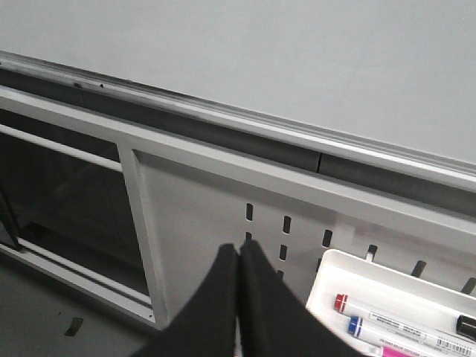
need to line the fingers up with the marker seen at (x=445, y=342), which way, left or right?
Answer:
right
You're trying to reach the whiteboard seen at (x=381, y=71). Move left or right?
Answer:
right
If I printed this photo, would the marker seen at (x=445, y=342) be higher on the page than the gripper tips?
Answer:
no
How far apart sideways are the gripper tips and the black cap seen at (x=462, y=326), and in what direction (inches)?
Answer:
right by 7
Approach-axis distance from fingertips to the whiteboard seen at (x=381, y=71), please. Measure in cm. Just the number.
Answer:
14
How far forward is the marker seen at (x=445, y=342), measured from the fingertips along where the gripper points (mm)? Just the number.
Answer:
127
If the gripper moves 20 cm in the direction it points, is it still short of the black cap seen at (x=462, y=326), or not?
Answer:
no
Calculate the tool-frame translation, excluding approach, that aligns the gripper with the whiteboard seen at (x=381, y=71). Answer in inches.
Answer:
right by 4, up by 2
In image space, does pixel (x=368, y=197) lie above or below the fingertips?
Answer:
above
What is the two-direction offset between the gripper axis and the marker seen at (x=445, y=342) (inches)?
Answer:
right by 7, down by 6
